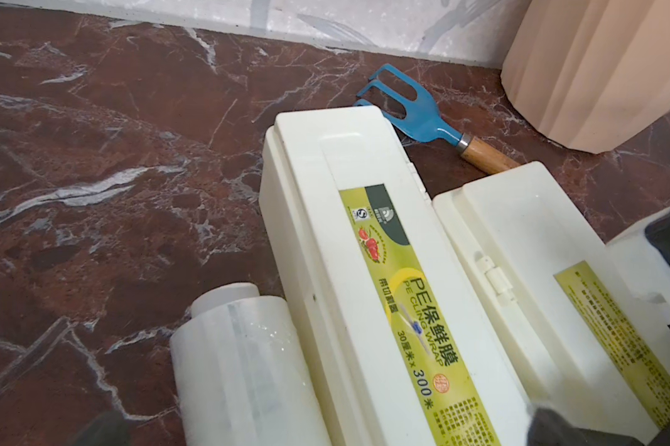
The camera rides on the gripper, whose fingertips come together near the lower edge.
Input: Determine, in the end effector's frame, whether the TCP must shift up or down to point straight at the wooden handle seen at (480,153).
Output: down
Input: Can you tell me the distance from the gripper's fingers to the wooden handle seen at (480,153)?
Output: 34.2 centimeters
